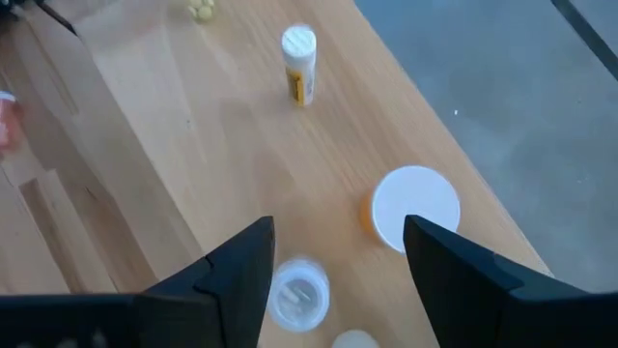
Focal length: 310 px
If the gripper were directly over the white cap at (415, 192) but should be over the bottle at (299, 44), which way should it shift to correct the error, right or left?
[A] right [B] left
B
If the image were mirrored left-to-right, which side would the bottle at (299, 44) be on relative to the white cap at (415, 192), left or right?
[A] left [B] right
B
